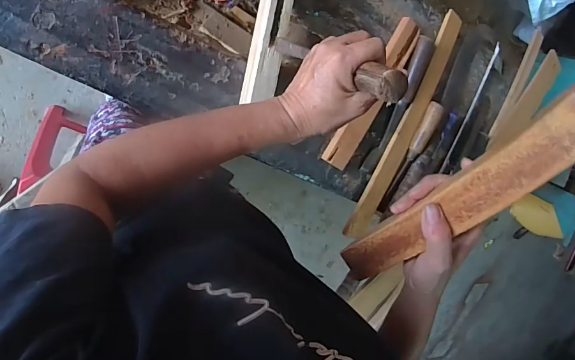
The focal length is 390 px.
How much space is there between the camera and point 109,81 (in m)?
0.497

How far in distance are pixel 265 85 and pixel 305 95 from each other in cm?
19.4

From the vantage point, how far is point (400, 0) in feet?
2.061

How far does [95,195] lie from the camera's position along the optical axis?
10.75 inches

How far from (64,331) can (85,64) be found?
42.9 centimetres

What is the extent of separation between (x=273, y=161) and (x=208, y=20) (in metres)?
0.702

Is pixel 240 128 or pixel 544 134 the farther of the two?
pixel 240 128

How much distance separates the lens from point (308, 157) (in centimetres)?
65.7

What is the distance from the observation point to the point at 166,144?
31.5 cm

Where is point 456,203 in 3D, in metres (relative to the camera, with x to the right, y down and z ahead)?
(0.139, 0.023, 0.303)

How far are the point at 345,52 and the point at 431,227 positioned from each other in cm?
16.7

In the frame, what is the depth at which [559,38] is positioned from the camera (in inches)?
67.39

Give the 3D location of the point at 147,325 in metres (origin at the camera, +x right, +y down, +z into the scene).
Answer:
(-0.069, 0.077, 0.184)

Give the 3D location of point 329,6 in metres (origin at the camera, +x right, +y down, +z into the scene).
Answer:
(0.072, -0.271, 0.580)

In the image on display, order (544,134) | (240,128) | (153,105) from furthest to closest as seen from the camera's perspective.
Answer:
(153,105)
(240,128)
(544,134)

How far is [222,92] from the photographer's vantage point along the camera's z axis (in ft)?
1.865

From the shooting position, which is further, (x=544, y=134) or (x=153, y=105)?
(x=153, y=105)

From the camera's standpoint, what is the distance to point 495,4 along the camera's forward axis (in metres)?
1.419

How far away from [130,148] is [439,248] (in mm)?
268

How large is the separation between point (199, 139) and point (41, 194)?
0.139 m

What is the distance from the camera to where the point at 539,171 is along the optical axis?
0.799 ft

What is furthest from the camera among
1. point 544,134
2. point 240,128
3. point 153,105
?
point 153,105
